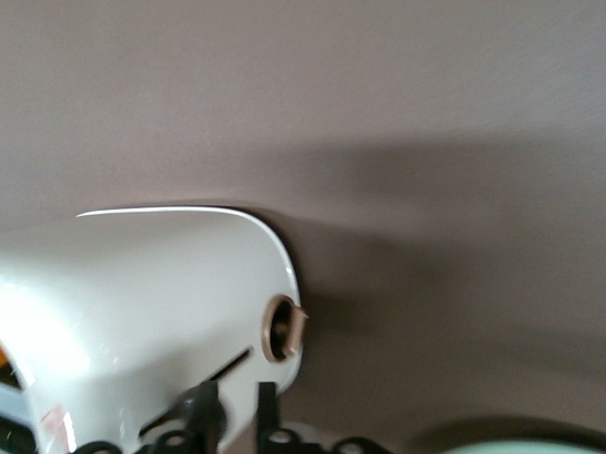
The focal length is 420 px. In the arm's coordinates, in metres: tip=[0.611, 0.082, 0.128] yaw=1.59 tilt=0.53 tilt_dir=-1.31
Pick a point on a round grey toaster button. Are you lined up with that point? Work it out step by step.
Round grey toaster button: at (283, 329)
Spot straight below the gripper: (355, 289)
Error right in the picture: about -0.026 m
Error up in the picture: about -0.013 m
Picture right, in the arm's axes = (cos(yaw), sin(yaw)) = (cos(1.59), sin(1.59)) = (-0.019, 1.000)
Picture up, in the arm's axes = (-sin(yaw), cos(yaw)) = (-1.000, -0.019)
Move = error right * picture right + error up * picture up = -0.026 * (-0.019, 1.000) + (-0.013) * (-1.000, -0.019) = (0.013, -0.026) m
New position = tip + move = (0.611, 0.082) + (0.013, -0.026) = (0.624, 0.056) m
Distance to move = sqrt(0.013^2 + (-0.026)^2) = 0.029 m
Lined up (within 0.02 m)? 0.029 >= 0.02, so no
